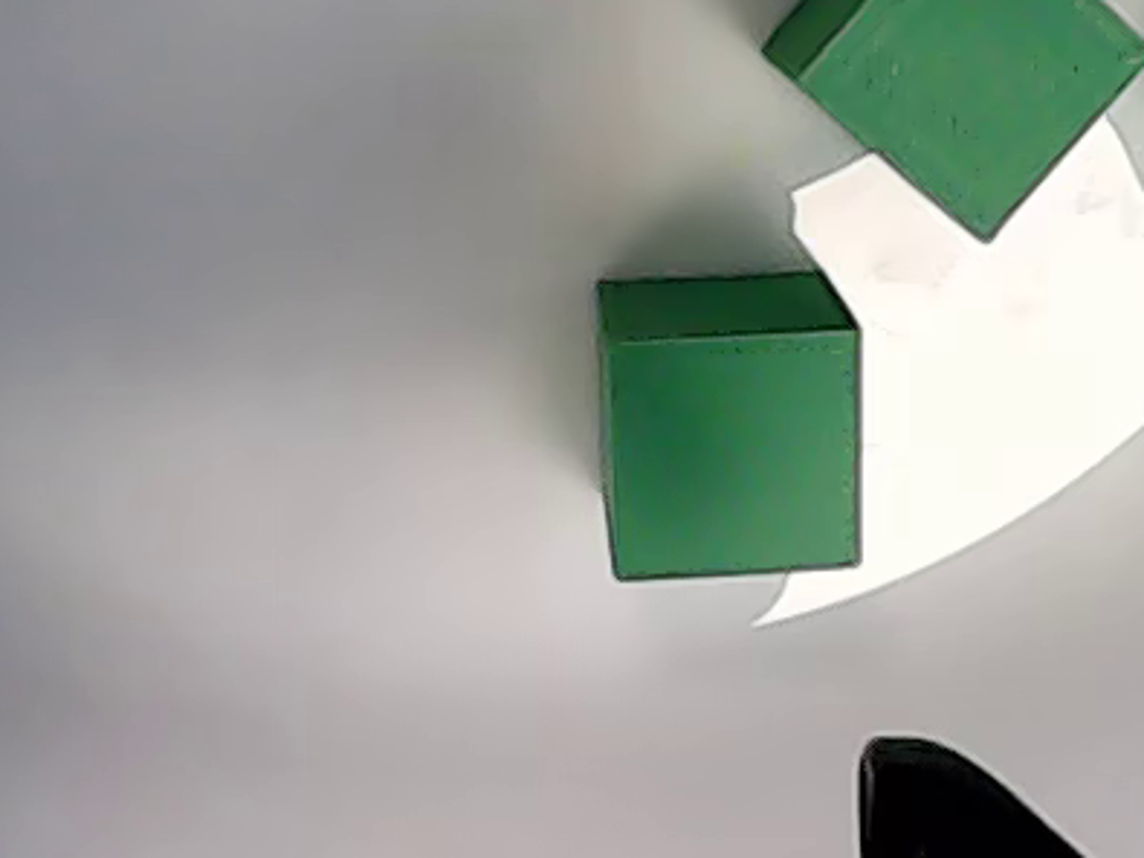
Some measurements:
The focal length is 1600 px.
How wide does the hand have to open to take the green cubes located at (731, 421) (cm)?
2.2 cm.
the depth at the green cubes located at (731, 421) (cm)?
13.2 cm.
